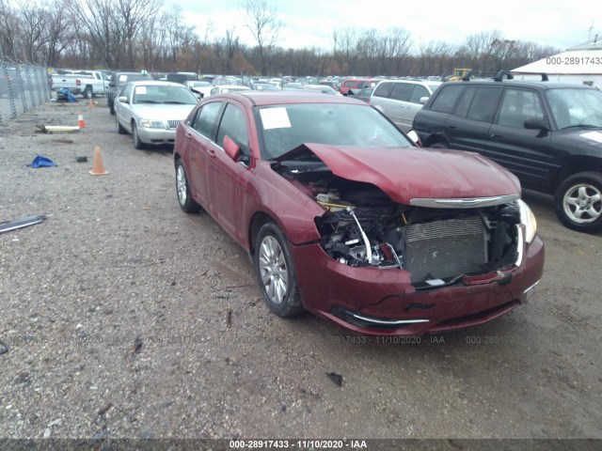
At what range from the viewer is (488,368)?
2.96 metres

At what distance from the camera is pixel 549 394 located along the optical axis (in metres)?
2.73

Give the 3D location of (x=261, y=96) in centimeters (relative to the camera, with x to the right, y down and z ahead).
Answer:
(-42, -137, 455)

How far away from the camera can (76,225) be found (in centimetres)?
550

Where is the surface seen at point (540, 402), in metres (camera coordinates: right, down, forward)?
(1.48, 1.09, 2.66)

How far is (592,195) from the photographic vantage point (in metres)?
5.51

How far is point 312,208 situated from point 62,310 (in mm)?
2251

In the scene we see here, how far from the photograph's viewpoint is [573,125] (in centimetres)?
600

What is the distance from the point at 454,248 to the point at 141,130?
902 cm

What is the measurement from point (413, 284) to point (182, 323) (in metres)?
1.80

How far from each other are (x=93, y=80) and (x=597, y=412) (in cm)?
3521

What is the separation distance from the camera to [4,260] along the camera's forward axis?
14.5ft

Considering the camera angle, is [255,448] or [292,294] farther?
[292,294]

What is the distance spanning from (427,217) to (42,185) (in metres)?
6.80

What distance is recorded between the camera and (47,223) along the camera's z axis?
18.1 feet

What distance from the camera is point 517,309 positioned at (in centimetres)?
371

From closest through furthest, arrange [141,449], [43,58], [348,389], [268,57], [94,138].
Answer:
1. [141,449]
2. [348,389]
3. [94,138]
4. [43,58]
5. [268,57]

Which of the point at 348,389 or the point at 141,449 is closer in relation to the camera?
the point at 141,449

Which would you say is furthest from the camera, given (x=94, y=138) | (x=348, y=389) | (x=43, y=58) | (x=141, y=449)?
(x=43, y=58)

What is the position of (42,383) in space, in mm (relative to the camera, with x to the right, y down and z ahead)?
(-1619, 994, 2701)

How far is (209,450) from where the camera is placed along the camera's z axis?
227cm

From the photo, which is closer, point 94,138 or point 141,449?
point 141,449

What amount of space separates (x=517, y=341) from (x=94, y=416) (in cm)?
295
